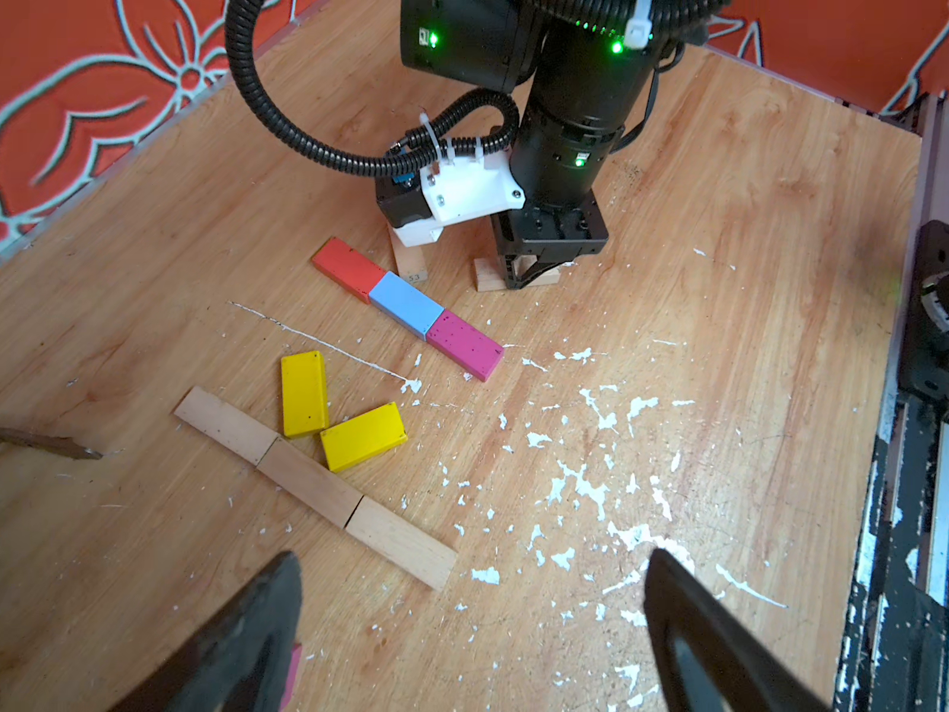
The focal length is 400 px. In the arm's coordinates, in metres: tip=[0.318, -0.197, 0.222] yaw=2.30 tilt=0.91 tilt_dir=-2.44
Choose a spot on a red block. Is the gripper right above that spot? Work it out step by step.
Red block: at (350, 268)
Where the gripper would land: (465, 553)
Error right in the image ≈ -0.100 m
Error up in the image ≈ 0.209 m
Image right, in the arm's axes = (cos(yaw), sin(yaw)) = (cos(2.30), sin(2.30)) = (-0.666, 0.746)
Image up, in the arm's axes = (-sin(yaw), cos(yaw)) = (-0.746, -0.666)
Move = error right × image right + error up × image up = -0.100 × (-0.666, 0.746) + 0.209 × (-0.746, -0.666) = (-0.089, -0.214) m
Goal = tip + move = (0.318, -0.197) + (-0.089, -0.214) = (0.229, -0.411) m
Length of the move = √((-0.089)² + (-0.214)²) = 0.232 m
Lined up (within 0.02 m)? 0.232 ≥ 0.02, so no
